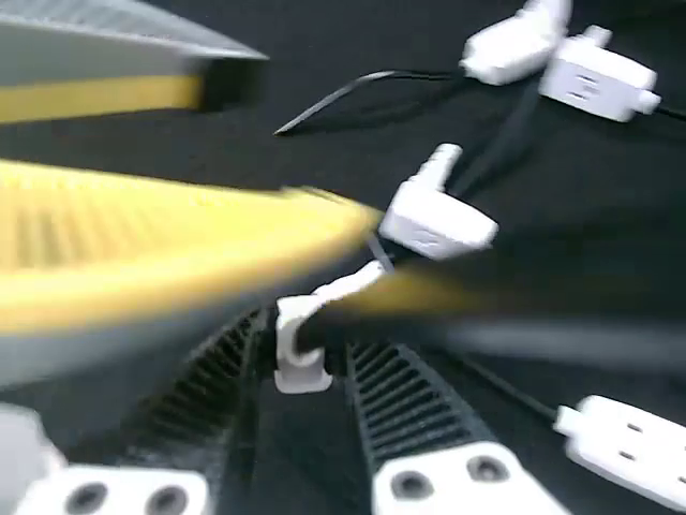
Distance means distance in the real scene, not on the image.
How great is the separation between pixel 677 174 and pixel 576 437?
16.2 centimetres

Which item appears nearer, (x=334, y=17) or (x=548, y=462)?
(x=548, y=462)

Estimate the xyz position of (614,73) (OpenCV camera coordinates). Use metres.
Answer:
(0.152, -0.097, 0.267)

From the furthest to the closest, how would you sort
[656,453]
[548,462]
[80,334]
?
[548,462] → [656,453] → [80,334]

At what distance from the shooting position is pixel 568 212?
10.17 inches

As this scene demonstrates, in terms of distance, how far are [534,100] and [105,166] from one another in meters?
0.26

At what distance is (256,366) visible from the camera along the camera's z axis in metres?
0.11

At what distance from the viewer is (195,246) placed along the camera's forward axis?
0.231 feet

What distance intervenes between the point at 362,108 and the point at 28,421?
244mm

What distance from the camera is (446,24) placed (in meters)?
0.33

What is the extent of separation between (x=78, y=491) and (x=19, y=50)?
0.254 feet

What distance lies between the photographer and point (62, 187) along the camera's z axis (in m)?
0.07

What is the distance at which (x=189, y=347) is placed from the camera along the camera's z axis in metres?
0.24

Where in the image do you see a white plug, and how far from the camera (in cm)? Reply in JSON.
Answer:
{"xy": [297, 366], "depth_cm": 12.2}

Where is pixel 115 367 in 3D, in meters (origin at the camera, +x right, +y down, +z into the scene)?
(-0.110, 0.058, 0.243)

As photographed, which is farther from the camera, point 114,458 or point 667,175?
point 667,175

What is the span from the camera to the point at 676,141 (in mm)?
273

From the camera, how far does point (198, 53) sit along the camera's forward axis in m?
0.10
